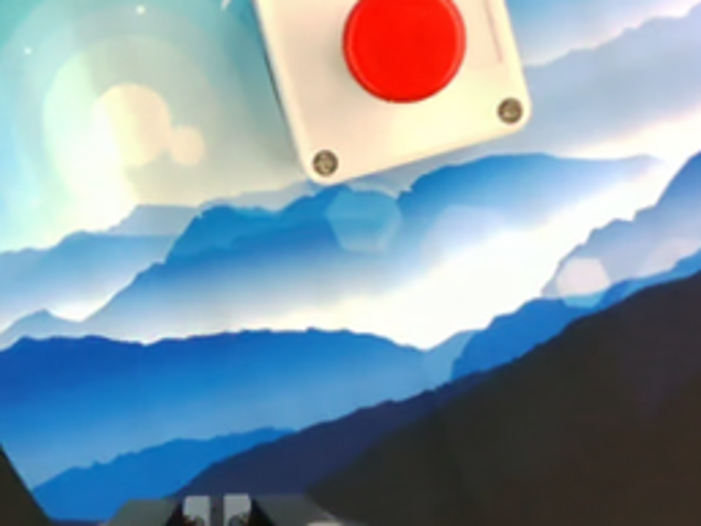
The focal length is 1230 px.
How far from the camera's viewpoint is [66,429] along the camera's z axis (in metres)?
0.436

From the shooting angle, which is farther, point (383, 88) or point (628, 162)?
point (628, 162)

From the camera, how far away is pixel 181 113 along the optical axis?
42.6 cm

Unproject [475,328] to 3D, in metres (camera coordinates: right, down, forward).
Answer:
(0.044, 0.023, 0.447)

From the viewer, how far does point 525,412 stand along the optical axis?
0.453 meters

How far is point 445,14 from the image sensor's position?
1.111ft

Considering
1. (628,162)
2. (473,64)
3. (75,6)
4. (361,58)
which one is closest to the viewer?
(361,58)

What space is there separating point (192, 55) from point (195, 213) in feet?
0.182

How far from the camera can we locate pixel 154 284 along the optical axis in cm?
43.3

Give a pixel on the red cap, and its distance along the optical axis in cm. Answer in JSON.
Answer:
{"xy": [405, 42], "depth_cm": 34.0}

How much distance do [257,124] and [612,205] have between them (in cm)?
12.8

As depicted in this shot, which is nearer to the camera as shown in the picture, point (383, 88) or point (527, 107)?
point (383, 88)

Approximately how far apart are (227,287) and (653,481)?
6.61 inches

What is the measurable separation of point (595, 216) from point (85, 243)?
0.592 feet

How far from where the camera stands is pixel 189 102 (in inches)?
16.76

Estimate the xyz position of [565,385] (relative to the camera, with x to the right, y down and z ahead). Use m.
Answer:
(0.076, 0.044, 0.453)

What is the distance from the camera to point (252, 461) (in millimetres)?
444

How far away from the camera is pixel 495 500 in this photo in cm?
45.6
